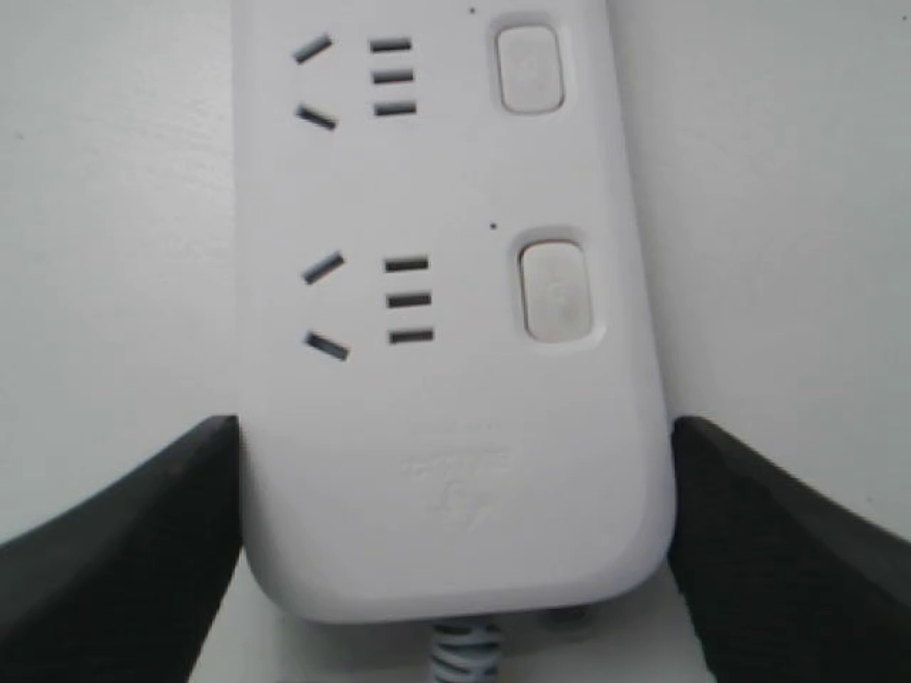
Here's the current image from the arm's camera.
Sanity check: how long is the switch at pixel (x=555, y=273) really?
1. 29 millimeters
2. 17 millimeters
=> 2
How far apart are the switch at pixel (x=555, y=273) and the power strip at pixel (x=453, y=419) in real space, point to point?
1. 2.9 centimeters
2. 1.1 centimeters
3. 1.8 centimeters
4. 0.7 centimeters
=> 1
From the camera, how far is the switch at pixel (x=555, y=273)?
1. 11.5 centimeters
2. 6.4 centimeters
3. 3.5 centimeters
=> 1
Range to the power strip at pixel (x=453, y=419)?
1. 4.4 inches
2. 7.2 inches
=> 1
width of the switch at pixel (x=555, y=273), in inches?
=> 0.4 inches.
